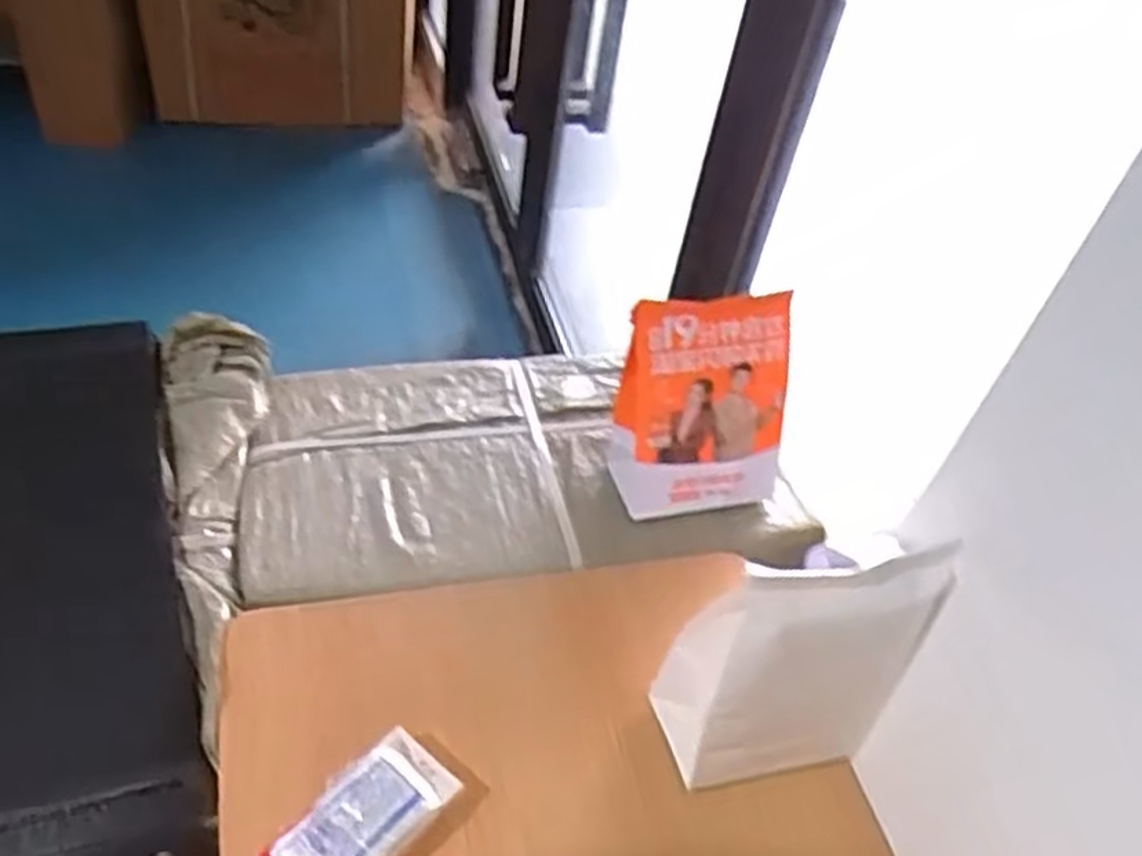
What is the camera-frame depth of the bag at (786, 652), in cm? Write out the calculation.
Edge pixels: (649, 689), (930, 629)
Real size across the view ≈ 21.8 cm
Size in the image = √((930 − 649)² + (689 − 629)²) = 287 px
Focal length ≈ 950 px
Depth = focal length × real size / size in the image = 950 × 21.8 / 287 = 72.2 cm
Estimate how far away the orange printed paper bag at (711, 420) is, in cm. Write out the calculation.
Edge pixels: (690, 299), (690, 514)
Real size across the view ≈ 20.8 cm
Size in the image = 514 − 299 = 215 px
Depth = focal length × real size / size in the image = 950 × 20.8 / 215 = 91.9 cm
